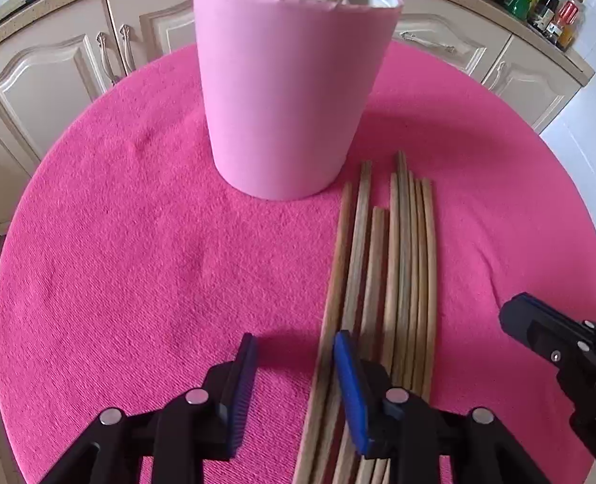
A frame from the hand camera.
Based on this photo, what's the distance between the surface at (400,430) and the upright pink cup located at (291,93)? In inches, please.
4.4
Which one is closer to the lens, the upright pink cup located at (291,93) or the surface at (80,288), in this image?
upright pink cup located at (291,93)
Could you tell me how far apart the surface at (341,95) and the surface at (236,94) really are? In inches, please.
1.5
How far are the surface at (288,402) and the surface at (262,82) from each other? In inches, please.
5.0
I want to know how far the surface at (262,82) is from the camera. In inches, please.
3.6
What's the distance from my viewpoint to the surface at (341,95)? In inches, please.
3.9
farther from camera: the surface at (236,94) or the surface at (291,315)?
surface at (291,315)
Distance of the surface at (288,402) from camera < 10 in?
yes
